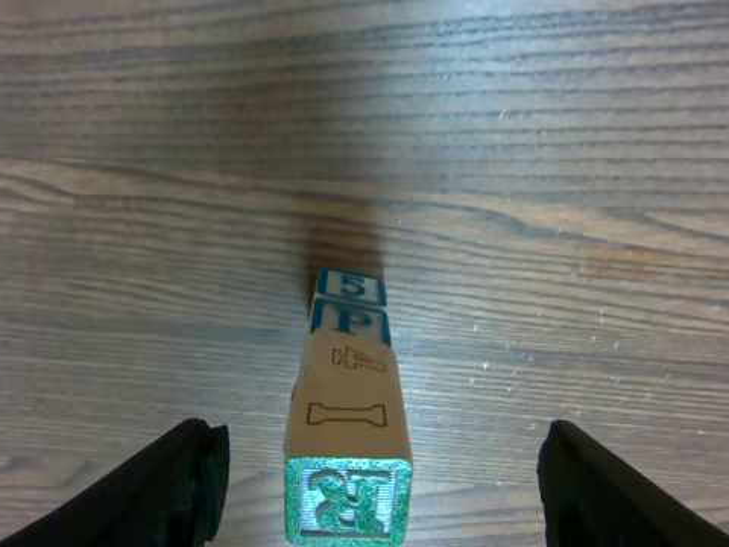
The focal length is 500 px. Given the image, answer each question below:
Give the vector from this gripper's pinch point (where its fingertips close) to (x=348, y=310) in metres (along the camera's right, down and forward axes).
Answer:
(-0.006, -0.020, 0.094)

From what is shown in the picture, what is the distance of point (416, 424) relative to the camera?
261 mm

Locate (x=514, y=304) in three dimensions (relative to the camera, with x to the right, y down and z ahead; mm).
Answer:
(71, 15, 234)

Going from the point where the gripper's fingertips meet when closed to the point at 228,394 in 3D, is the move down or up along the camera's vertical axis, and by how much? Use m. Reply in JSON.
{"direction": "down", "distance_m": 0.028}

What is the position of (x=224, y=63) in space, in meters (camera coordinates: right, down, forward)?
(-0.055, -0.082, 0.192)

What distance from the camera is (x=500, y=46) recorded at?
19.1 centimetres

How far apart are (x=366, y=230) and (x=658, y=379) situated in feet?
0.56

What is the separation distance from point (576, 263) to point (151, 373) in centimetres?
21.2

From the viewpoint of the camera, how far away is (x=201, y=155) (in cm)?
20.5

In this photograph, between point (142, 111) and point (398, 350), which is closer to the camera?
point (142, 111)

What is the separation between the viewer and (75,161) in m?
0.20

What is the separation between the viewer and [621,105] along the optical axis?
200mm

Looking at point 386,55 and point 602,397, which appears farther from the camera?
point 602,397

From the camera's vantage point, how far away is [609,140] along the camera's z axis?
20.5 centimetres

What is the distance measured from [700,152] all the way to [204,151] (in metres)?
0.21

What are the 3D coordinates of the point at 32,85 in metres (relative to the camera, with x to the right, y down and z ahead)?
(-0.131, -0.074, 0.194)

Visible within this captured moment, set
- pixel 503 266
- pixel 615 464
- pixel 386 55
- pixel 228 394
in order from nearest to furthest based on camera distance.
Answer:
pixel 615 464
pixel 386 55
pixel 503 266
pixel 228 394

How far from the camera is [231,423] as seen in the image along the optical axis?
258 mm

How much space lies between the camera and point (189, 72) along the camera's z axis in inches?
7.59

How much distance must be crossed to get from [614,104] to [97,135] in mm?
212

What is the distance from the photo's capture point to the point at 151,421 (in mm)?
257

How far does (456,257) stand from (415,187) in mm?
38

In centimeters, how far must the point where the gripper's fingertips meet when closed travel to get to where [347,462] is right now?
2.2

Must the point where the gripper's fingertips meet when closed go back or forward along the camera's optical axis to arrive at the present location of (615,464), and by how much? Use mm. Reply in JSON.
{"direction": "back", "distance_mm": 21}

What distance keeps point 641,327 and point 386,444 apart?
179 mm

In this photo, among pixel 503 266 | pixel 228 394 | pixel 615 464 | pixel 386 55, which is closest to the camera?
pixel 615 464

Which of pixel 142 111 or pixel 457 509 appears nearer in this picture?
pixel 142 111
